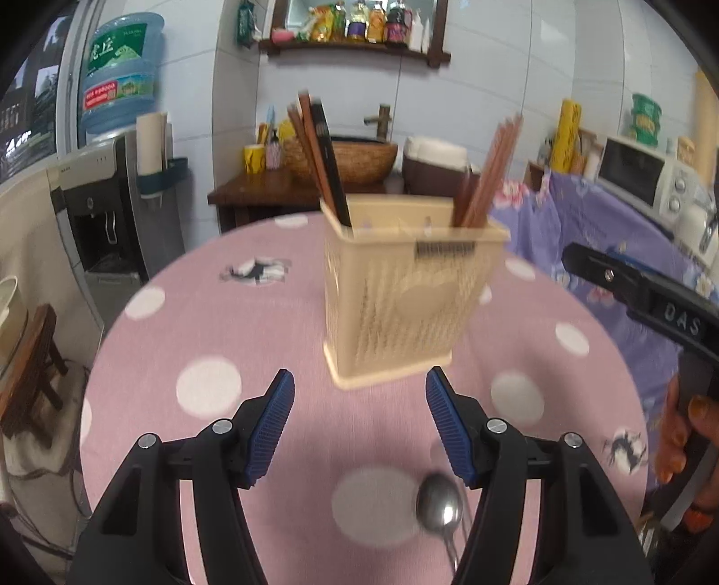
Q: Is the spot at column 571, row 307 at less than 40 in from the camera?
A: Yes
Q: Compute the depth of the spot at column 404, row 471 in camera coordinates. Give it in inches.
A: 7.5 in
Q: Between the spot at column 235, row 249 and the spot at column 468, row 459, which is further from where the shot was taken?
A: The spot at column 235, row 249
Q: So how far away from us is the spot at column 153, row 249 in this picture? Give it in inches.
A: 26.7 in
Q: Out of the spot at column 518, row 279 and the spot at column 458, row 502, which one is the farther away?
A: The spot at column 518, row 279
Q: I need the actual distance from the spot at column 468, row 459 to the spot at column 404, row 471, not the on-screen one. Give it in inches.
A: 6.0 in
